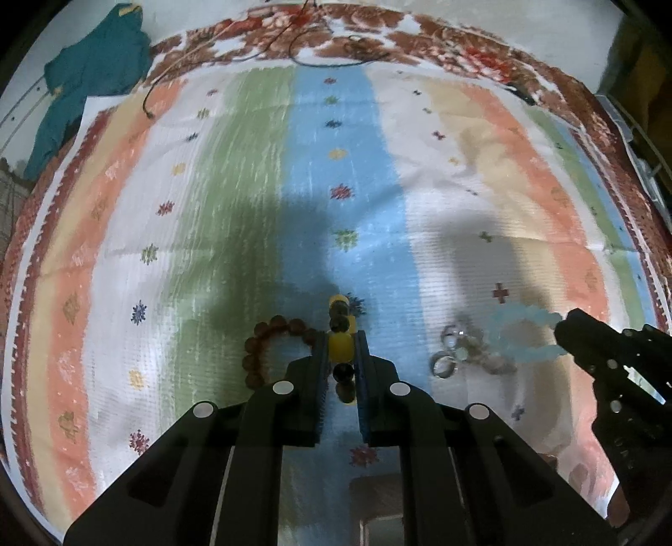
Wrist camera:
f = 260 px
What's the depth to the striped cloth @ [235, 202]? 23cm
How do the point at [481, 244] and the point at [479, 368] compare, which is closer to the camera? the point at [479, 368]
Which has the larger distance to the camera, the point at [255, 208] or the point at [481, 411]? the point at [255, 208]
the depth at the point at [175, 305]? 18cm
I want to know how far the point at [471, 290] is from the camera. 21cm
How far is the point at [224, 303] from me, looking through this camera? 19cm
